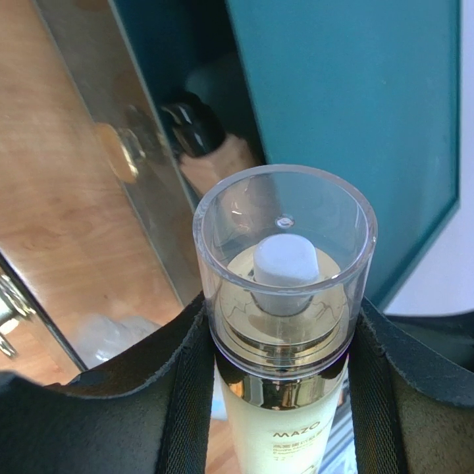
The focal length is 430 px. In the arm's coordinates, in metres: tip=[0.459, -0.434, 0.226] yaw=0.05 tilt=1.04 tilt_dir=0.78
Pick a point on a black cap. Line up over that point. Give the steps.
Black cap: at (208, 143)
Going straight down, the gripper lands at: (34, 217)
Error right in the picture ≈ 0.050 m
Error up in the picture ≈ 0.048 m
Picture right, in the arm's axes = (cos(yaw), sin(yaw)) = (cos(0.05), sin(0.05)) = (0.999, 0.050)
Picture up, in the arm's axes = (-sin(yaw), cos(yaw)) = (-0.050, 0.999)
Move = error right · picture right + error up · picture up = 0.050 · (0.999, 0.050) + 0.048 · (-0.050, 0.999) = (0.048, 0.050) m
New position = tip + move = (0.459, -0.434) + (0.048, 0.050) = (0.507, -0.384) m
Distance to move = √(0.048² + 0.050²) = 0.069 m
Lined up already (within 0.02 m)? 0.069 ≥ 0.02, so no
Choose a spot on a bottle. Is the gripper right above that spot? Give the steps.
Bottle: at (285, 247)
Going straight down, the gripper lands at: (34, 217)
Error right in the picture ≈ -0.029 m, after correcting for the viewing angle (in raw pixels, the point is right of the landing spot)
Error up in the picture ≈ 0.027 m, after correcting for the viewing angle (in raw pixels, the point is below the landing spot)
Picture right, in the arm's axes = (cos(yaw), sin(yaw)) = (cos(0.05), sin(0.05)) = (0.999, 0.050)
Picture up, in the arm's axes = (-sin(yaw), cos(yaw)) = (-0.050, 0.999)
Move = error right · picture right + error up · picture up = -0.029 · (0.999, 0.050) + 0.027 · (-0.050, 0.999) = (-0.030, 0.026) m
New position = tip + move = (0.459, -0.434) + (-0.030, 0.026) = (0.429, -0.408) m
Distance to move = √((-0.030)² + 0.026²) = 0.040 m
Lined up (within 0.02 m)? 0.040 ≥ 0.02, so no
